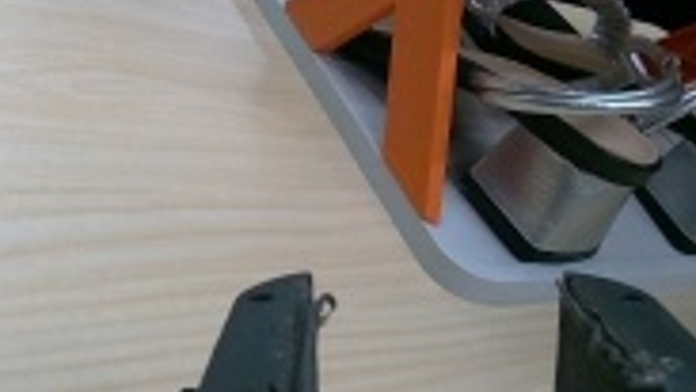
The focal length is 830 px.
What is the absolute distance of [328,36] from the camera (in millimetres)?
367

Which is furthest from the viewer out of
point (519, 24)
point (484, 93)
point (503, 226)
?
point (519, 24)

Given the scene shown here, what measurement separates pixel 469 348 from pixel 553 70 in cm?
21.0

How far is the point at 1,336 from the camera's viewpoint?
0.691 ft

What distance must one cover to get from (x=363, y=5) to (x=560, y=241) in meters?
0.12

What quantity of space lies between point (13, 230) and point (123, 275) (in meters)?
0.03

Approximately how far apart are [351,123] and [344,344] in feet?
0.39

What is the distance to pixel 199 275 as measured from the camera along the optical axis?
0.26 meters

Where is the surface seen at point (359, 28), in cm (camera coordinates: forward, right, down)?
(35.1, 0.5, -6.8)

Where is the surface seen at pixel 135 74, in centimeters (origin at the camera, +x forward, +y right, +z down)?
(32.7, -8.2, -4.6)

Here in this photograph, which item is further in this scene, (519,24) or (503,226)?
(519,24)

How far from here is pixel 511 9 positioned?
50.3 cm

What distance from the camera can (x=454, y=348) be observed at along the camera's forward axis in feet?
0.92

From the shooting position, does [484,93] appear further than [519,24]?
No

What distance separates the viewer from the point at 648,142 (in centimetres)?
32.4

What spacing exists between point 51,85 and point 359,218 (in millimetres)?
120

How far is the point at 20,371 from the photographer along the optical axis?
0.674 feet

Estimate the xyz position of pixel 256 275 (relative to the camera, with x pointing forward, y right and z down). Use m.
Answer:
(0.268, -0.029, 0.026)

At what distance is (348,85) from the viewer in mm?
366

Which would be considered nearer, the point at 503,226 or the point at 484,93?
the point at 484,93

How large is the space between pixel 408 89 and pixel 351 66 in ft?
0.22

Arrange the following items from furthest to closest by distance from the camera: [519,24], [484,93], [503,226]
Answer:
[519,24] → [503,226] → [484,93]

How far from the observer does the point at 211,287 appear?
10.04 inches
